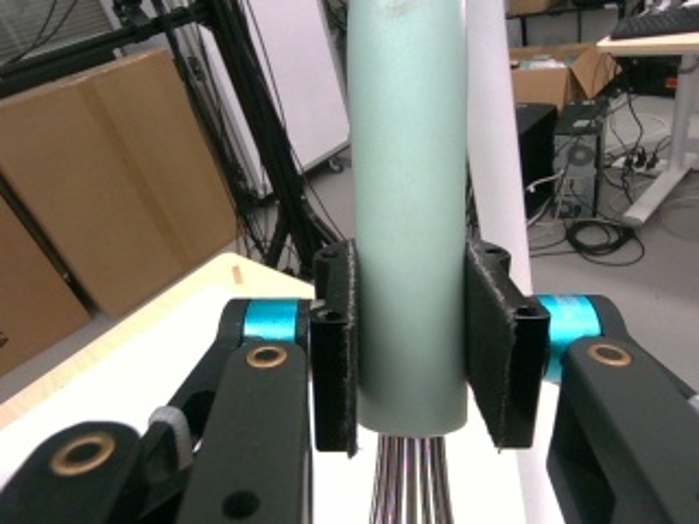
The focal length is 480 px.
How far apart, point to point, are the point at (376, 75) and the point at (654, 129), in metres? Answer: About 2.58 metres, straight-line.
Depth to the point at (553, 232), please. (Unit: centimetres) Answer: 173 centimetres or so.
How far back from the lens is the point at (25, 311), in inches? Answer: Close to 75 inches.
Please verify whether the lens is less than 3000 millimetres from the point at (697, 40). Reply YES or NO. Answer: YES.
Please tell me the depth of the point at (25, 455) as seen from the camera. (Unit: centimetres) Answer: Roughly 59 centimetres.
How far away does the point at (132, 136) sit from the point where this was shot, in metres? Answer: That's 1.93 metres.
